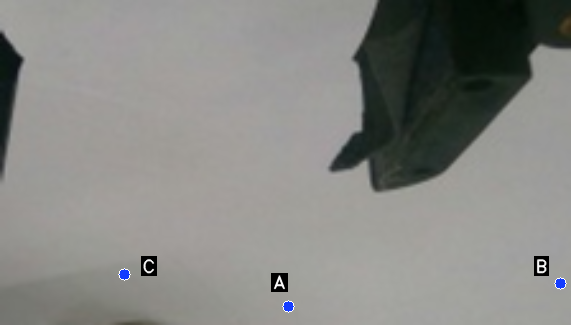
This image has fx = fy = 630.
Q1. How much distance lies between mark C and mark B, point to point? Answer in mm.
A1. 185

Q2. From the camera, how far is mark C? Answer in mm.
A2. 283

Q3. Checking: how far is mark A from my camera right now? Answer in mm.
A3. 298

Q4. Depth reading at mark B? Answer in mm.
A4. 273

